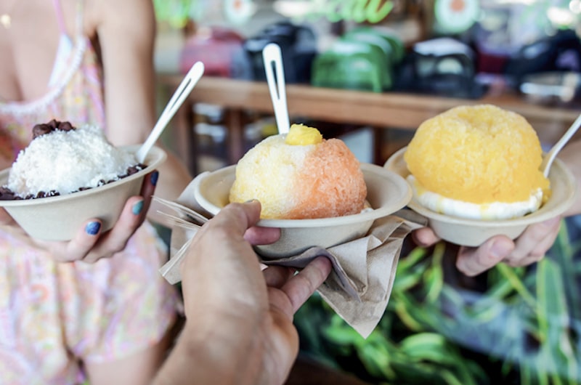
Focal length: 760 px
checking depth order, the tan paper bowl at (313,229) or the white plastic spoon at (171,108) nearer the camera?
tan paper bowl
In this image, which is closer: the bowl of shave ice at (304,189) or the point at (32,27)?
bowl of shave ice at (304,189)
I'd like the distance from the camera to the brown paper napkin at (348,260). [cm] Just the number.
53.4
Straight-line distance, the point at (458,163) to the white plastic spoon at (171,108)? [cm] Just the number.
23.4
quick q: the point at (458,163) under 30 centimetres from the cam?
no
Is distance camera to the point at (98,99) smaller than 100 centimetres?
yes
